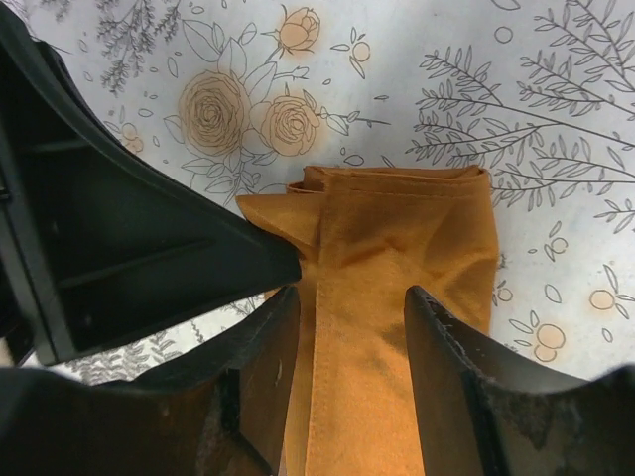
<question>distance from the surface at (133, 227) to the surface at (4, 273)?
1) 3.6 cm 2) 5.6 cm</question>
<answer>1</answer>
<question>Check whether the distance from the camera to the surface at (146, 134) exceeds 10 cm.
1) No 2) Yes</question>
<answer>2</answer>
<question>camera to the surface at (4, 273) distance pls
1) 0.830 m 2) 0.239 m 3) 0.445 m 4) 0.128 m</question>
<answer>4</answer>
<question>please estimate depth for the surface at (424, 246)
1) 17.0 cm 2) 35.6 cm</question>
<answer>1</answer>
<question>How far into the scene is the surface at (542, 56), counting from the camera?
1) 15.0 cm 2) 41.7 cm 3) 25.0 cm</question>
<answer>1</answer>
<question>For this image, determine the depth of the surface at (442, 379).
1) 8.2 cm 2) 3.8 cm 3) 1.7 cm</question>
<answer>1</answer>
